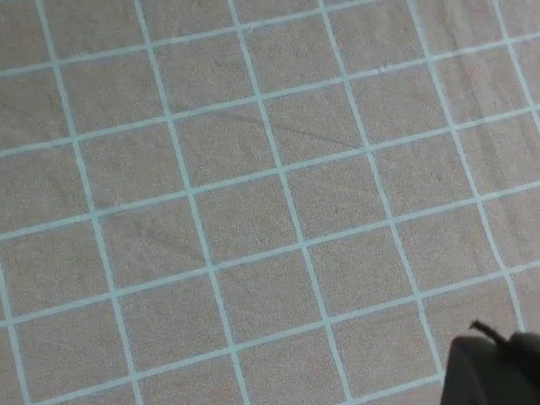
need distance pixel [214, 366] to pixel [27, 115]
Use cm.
I get 15 cm.
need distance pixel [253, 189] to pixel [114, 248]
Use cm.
I get 7 cm.
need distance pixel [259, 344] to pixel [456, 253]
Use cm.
I get 11 cm.
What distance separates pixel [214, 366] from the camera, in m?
That's 0.34 m.
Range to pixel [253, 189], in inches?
Looks like 14 in.
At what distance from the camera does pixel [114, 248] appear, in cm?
Maybe 34 cm.
